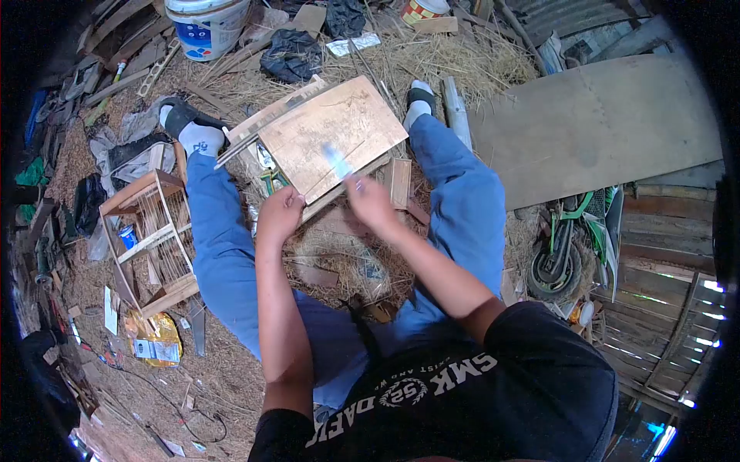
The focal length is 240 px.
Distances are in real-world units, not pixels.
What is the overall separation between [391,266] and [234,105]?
0.78 metres

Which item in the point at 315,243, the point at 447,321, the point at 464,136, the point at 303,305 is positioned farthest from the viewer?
the point at 464,136

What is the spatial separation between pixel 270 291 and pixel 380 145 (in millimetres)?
375

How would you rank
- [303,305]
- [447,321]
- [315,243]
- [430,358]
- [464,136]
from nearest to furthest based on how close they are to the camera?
[430,358] < [447,321] < [303,305] < [315,243] < [464,136]

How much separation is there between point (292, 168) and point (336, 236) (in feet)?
1.06

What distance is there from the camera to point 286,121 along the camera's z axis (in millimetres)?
427

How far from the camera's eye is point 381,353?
40.9 cm

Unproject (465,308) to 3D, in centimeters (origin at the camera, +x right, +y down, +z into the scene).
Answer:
(16.8, 13.3, 38.5)

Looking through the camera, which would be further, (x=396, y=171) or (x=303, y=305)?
(x=396, y=171)

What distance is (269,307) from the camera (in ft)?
1.11

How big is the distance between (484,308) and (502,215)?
21.4 centimetres

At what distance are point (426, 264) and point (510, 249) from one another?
0.93m

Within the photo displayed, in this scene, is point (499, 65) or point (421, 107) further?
point (499, 65)

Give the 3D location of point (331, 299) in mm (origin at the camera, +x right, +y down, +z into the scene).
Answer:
(-132, 215, 762)

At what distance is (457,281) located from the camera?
1.292ft

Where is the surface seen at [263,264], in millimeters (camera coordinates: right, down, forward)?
(-172, 48, 349)

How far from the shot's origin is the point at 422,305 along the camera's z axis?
0.49 metres

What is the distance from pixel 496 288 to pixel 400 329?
23.3cm

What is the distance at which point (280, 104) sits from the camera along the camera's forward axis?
18.20 inches

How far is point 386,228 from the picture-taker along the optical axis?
43.2cm

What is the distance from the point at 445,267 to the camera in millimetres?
399

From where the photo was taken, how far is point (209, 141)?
520 mm

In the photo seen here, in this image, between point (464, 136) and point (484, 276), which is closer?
point (484, 276)
